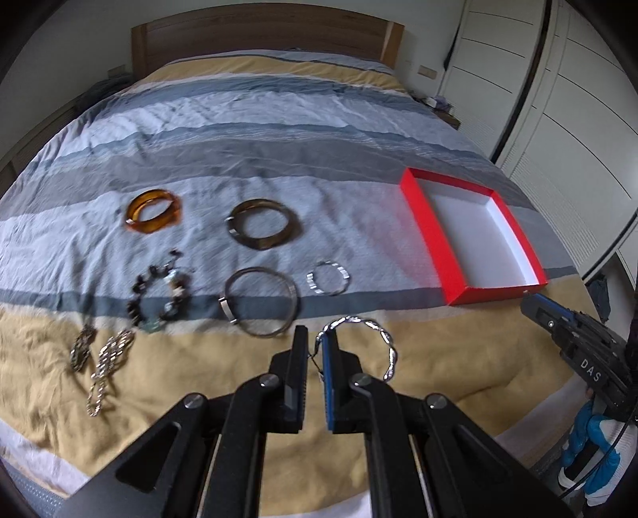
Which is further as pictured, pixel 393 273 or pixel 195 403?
pixel 393 273

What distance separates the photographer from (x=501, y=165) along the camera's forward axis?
109.7 cm

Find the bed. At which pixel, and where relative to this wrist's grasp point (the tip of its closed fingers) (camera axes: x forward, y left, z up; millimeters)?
(279, 132), offset (310, 73, 312)

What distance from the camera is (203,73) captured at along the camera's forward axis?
819 mm

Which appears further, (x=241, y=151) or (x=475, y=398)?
(x=241, y=151)

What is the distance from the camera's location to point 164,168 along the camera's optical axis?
1.045 ft

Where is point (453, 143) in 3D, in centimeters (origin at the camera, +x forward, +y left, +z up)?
(60.8, -43.1, 39.3)

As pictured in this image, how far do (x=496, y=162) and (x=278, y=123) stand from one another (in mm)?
1444

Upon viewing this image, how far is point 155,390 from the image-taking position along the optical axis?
146 millimetres

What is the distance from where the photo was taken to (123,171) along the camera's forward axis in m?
0.312

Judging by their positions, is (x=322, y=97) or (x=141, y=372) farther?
(x=322, y=97)

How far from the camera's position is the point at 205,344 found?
7.12 inches

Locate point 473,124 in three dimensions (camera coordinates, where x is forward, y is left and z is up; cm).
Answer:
(122.4, -110.3, 100.3)

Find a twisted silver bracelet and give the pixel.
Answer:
[379,343]

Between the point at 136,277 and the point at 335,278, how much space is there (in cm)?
20.8

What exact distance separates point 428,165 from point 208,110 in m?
0.563

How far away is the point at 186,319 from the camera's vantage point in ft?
0.626

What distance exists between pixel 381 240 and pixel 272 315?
0.153m

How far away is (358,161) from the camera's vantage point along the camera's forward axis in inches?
15.36
